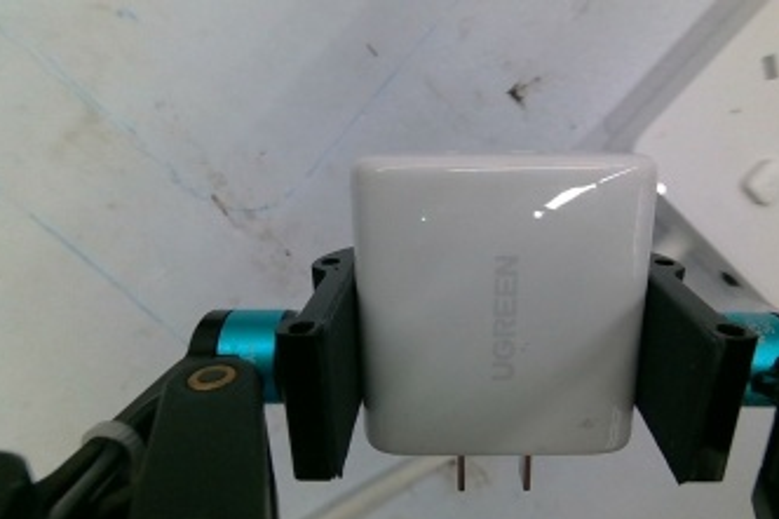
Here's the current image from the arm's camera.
### What does the white plug adapter at column 503, row 240 measure across? No need to be exact.
2 in

### What's the depth to the white plug adapter at column 503, row 240? No need to be exact.
3 in

